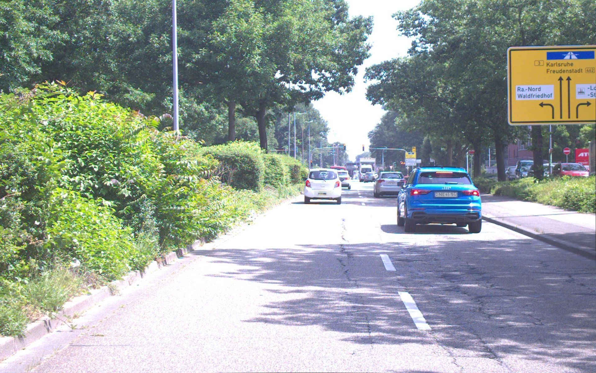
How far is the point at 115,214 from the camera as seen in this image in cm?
1425

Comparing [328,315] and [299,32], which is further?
[299,32]

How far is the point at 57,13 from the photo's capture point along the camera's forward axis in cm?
4394

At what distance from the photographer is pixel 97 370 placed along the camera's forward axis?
8.08 meters

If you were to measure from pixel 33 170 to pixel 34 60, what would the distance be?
33.4 metres

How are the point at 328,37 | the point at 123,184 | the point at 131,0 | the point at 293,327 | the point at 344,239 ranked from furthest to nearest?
1. the point at 131,0
2. the point at 328,37
3. the point at 344,239
4. the point at 123,184
5. the point at 293,327

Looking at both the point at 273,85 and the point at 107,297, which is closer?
the point at 107,297

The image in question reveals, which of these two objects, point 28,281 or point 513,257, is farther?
point 513,257

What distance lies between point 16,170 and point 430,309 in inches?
185

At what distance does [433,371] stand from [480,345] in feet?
4.44

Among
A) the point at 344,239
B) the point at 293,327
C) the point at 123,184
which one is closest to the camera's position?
the point at 293,327

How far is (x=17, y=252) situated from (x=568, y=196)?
99.1 ft

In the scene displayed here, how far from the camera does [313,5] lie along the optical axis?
49.3 metres

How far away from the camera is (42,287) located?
10.3 m

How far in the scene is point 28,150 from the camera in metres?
10.8

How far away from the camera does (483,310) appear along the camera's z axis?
38.8 ft

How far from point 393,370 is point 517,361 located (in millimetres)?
1149

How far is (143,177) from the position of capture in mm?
15865

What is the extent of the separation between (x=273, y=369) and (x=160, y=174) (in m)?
8.30

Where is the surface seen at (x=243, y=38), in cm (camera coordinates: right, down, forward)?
(-219, -604, 4480)

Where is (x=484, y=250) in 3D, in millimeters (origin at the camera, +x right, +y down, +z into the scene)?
(3562, 1271, 20131)

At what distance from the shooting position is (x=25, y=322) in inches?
348

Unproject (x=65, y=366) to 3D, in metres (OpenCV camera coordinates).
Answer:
(-1.77, 1.40, 8.16)
